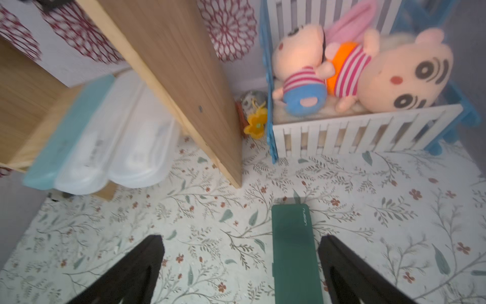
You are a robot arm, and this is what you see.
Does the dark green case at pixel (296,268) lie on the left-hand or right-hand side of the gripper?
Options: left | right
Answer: right
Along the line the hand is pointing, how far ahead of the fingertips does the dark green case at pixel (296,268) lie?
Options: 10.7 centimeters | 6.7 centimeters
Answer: 10.7 centimeters
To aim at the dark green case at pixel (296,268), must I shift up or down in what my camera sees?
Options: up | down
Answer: down
